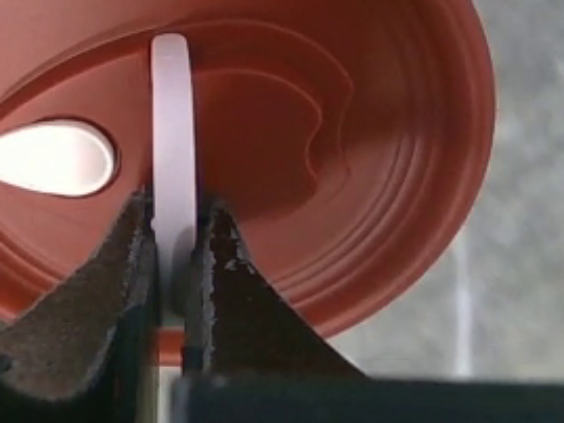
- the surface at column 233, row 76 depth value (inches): 5.4
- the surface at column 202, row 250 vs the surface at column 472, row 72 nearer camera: surface at column 202, row 250
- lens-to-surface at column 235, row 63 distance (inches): 5.4
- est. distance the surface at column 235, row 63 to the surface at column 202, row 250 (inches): 1.4
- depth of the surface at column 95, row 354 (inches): 3.1
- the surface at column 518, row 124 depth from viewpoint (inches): 9.2
